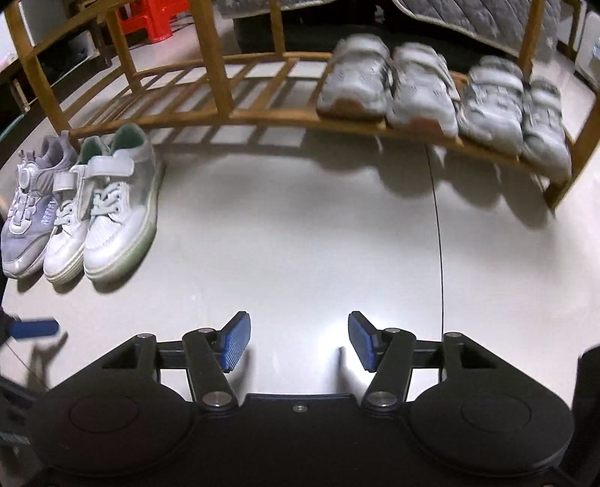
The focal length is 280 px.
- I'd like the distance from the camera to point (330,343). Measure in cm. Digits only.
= 18.9
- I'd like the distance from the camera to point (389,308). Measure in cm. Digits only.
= 19.9
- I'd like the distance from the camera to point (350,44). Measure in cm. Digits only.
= 23.7
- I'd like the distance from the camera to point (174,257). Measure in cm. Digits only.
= 24.0
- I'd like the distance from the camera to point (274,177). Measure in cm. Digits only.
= 28.1
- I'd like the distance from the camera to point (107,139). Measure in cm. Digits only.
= 39.1
